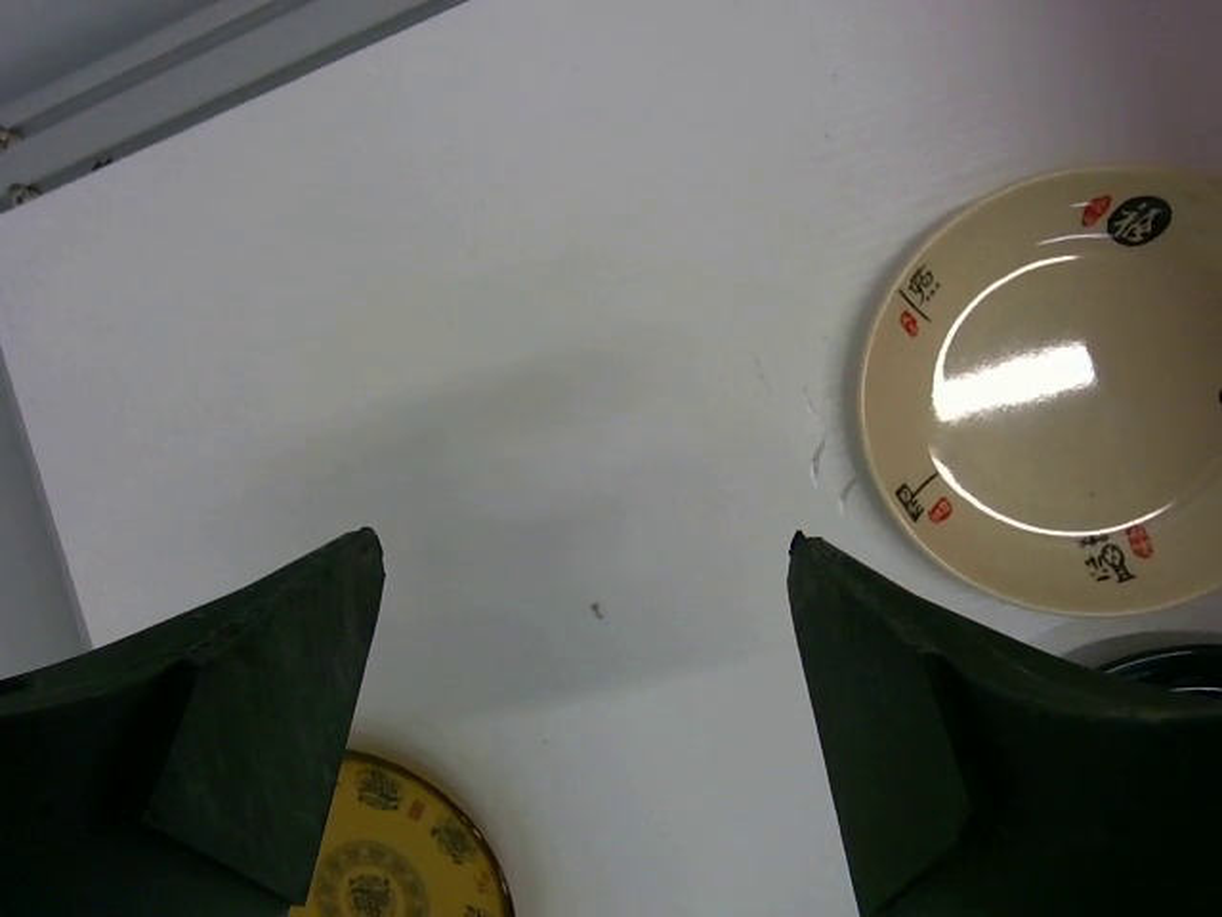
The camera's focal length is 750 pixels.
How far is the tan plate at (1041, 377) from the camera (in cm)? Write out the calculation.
True size ≈ 14.6 cm
Opposite edges: (1040, 178), (1040, 606)
Apparent size = 606 - 178 = 428 px
Distance from the camera = focal length * true size / apparent size = 750 * 14.6 / 428 = 25.6 cm
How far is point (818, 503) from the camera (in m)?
0.284
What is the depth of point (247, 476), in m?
0.333
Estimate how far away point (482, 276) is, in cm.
30.5
